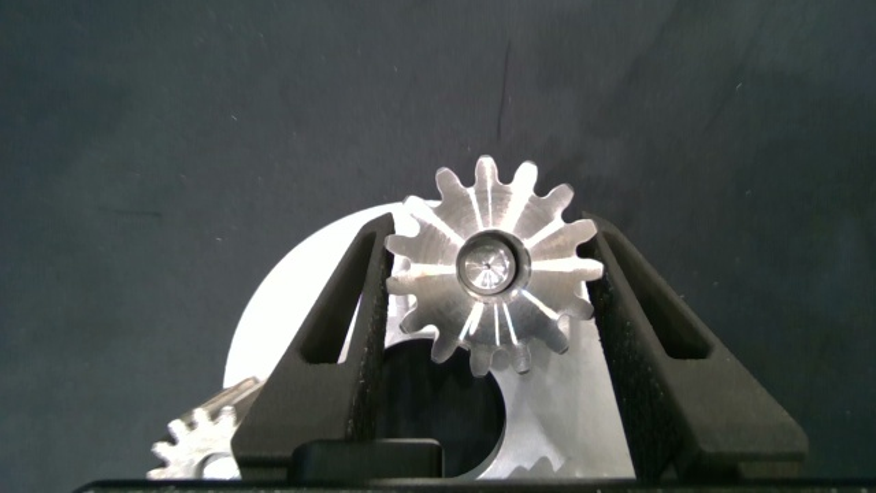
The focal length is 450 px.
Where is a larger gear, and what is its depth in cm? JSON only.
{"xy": [494, 278], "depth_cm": 9.7}
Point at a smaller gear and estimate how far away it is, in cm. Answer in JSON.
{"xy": [199, 459], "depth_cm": 11.9}
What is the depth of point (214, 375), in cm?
15.7
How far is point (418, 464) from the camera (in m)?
0.060
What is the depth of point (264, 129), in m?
0.154
